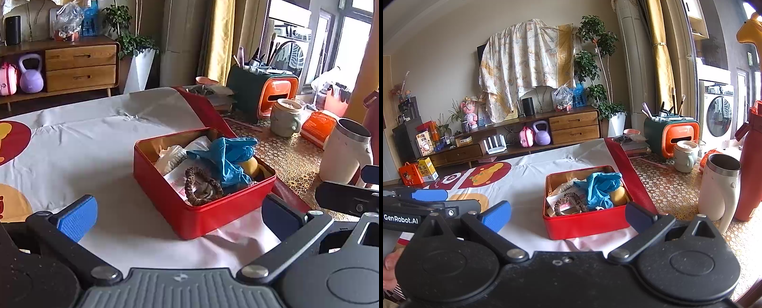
Question: What's the distance to the blue glove at (225, 159) from the camera position? Roughly is fine.
Answer: 16in

Question: need distance the surface at (329, 6) to the blue glove at (225, 159)
Roughly is fine.
Answer: 110in

Question: What's the depth of the red tin at (203, 215) in this frame? Roughly is fine.
Answer: 13in

